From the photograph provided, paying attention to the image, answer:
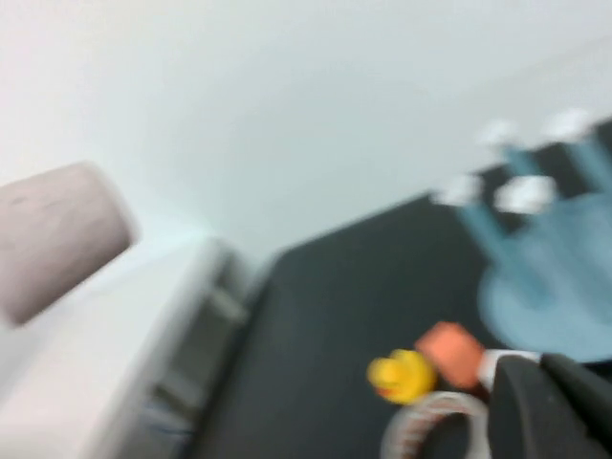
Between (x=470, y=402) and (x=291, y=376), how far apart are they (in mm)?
243

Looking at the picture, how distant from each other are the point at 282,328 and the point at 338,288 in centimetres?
8.7

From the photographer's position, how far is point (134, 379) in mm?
814

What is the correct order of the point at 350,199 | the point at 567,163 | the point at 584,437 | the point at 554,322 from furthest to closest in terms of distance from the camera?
1. the point at 350,199
2. the point at 567,163
3. the point at 554,322
4. the point at 584,437

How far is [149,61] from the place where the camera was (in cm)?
68.5

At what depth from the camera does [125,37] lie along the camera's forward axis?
671 mm

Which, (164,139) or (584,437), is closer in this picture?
(584,437)

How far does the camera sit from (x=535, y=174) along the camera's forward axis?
43.3 cm

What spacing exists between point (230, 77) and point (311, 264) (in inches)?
9.99

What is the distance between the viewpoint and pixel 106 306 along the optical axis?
3.760 feet

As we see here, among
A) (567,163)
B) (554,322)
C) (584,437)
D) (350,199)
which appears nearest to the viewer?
(584,437)

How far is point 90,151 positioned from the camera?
846 millimetres

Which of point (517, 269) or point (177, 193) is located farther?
point (177, 193)

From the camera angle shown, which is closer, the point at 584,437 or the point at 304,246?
the point at 584,437

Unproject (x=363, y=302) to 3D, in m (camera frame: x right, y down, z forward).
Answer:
(0.069, 0.070, 0.614)

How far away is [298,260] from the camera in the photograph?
0.78 m

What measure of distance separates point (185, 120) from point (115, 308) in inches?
19.76

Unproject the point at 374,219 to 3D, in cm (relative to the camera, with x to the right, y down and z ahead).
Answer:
(9.4, -2.2, 71.9)

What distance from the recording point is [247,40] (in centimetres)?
61.8

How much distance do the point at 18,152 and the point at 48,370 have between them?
0.46 m

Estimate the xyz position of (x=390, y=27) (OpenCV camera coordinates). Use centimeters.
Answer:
(8.8, -20.1, 55.6)

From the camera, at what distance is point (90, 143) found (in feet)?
2.74

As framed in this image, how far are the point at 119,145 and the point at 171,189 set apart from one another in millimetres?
94
